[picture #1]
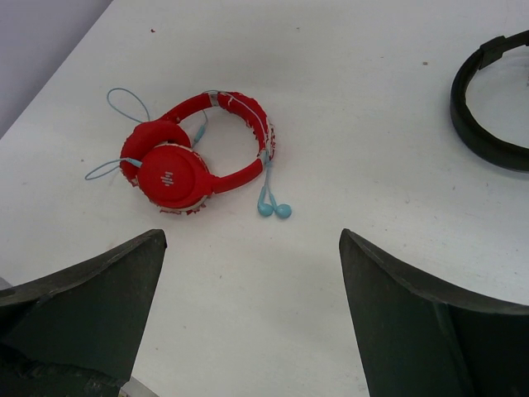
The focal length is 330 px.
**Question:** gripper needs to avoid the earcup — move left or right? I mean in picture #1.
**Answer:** Right

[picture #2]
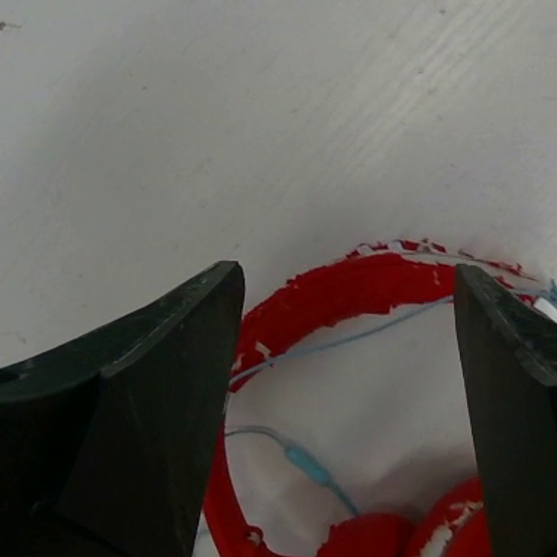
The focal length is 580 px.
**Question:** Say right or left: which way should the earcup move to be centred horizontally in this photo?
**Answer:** Left

